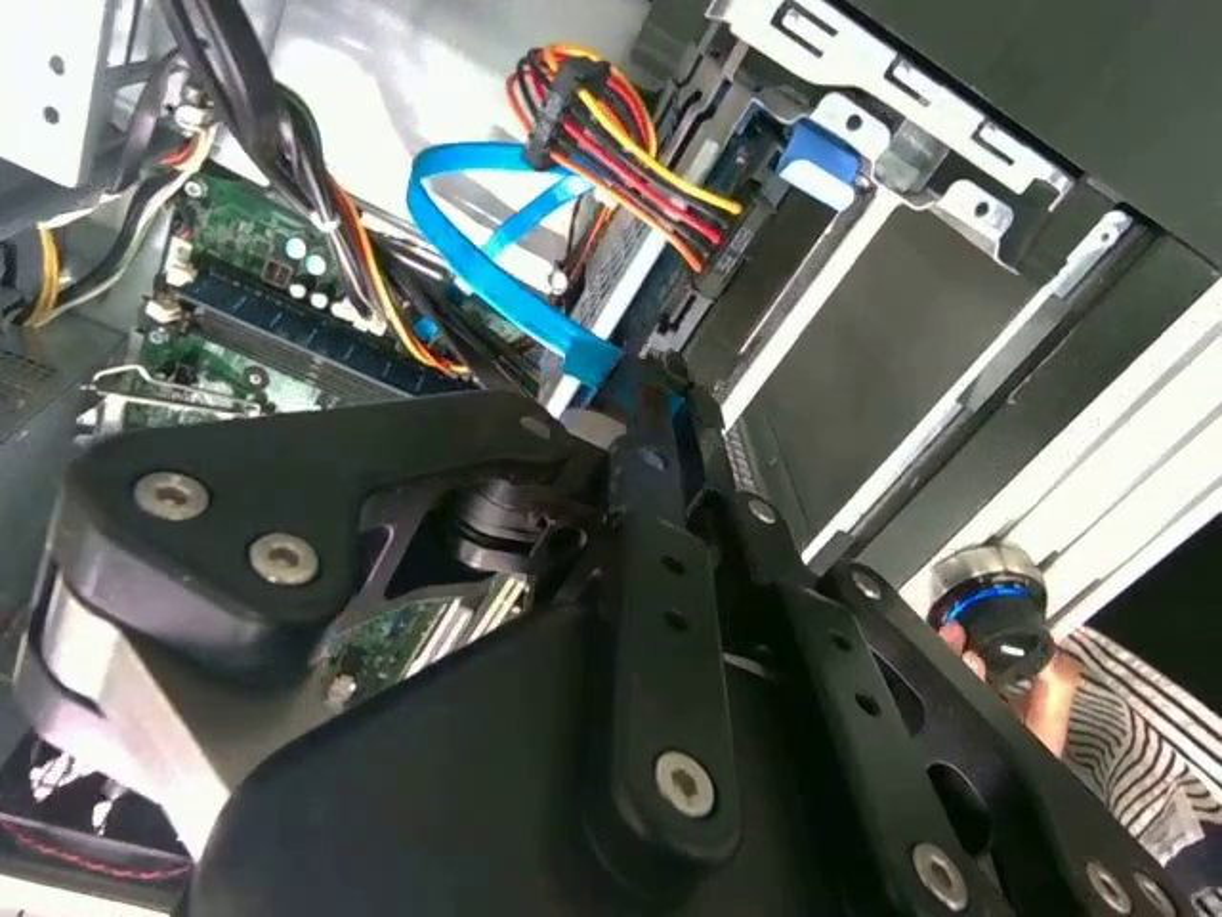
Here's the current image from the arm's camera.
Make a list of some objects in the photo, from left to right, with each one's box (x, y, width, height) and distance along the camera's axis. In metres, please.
- black cable bundle: [59, 174, 117, 128], 0.303 m
- green circuit board: [109, 327, 227, 105], 0.338 m
- black cable bundle: [109, 52, 69, 141], 0.221 m
- green circuit board: [179, 174, 163, 124], 0.305 m
- multicolored wire bundle: [279, 86, 189, 288], 0.253 m
- multicolored wire bundle: [506, 44, 237, 227], 0.163 m

